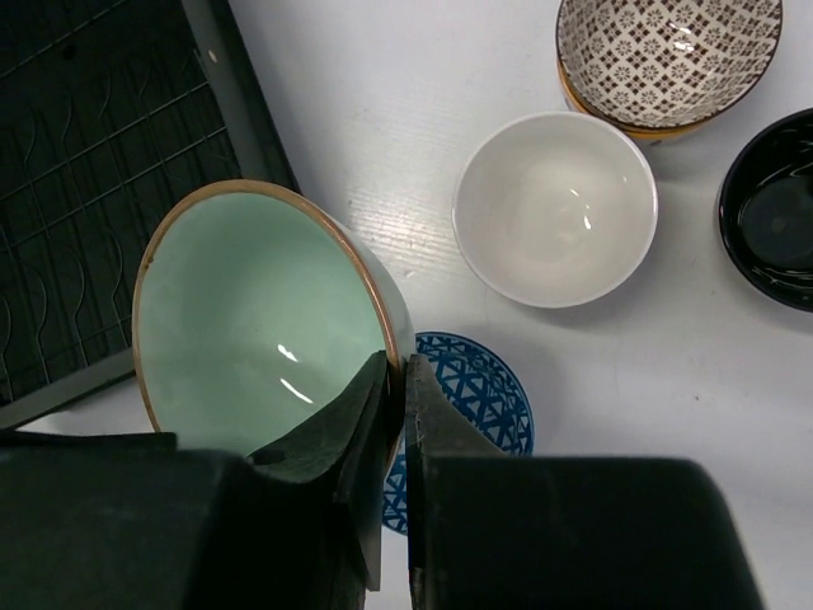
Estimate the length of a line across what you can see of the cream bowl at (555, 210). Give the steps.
Physical span: about 11.6 cm
Opposite edges: (452, 209), (657, 209)
Span in pixels = 657 - 452 = 205 px
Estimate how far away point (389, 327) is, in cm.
13.7
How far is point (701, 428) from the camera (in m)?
0.327
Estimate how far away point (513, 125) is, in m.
0.296
